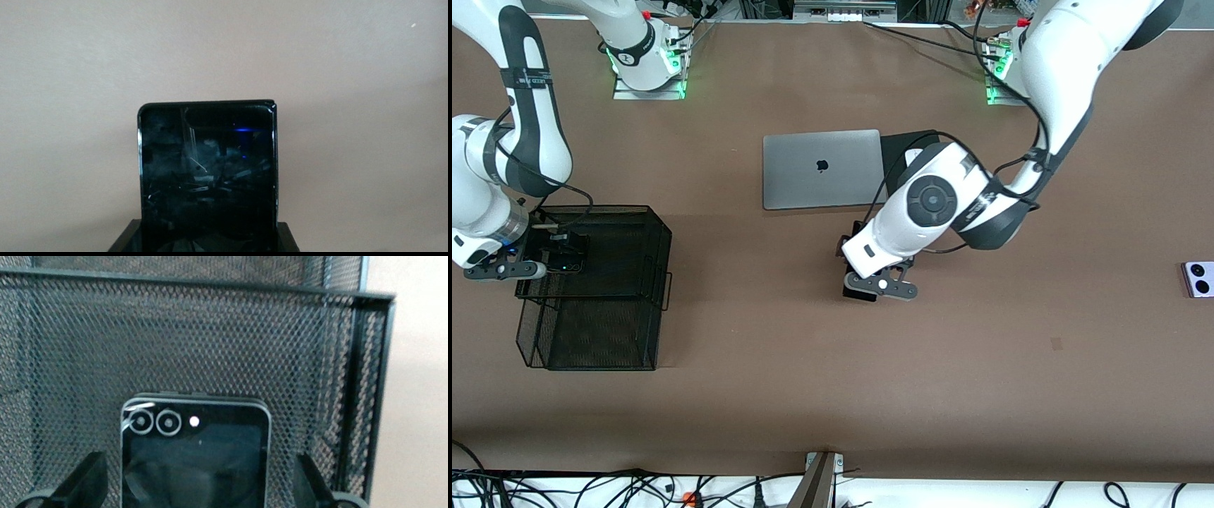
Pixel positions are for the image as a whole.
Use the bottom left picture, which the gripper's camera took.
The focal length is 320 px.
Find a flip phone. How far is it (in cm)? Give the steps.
Pixel: (194, 477)
Endpoints: (122, 468), (266, 468)
Apparent size = 266 - 122 = 144 px
Real size ≈ 6.9 cm
Distance = focal length * real size / apparent size = 320 * 6.9 / 144 = 15.3 cm
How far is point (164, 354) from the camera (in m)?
0.281
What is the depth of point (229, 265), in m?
0.277
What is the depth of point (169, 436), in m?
0.150
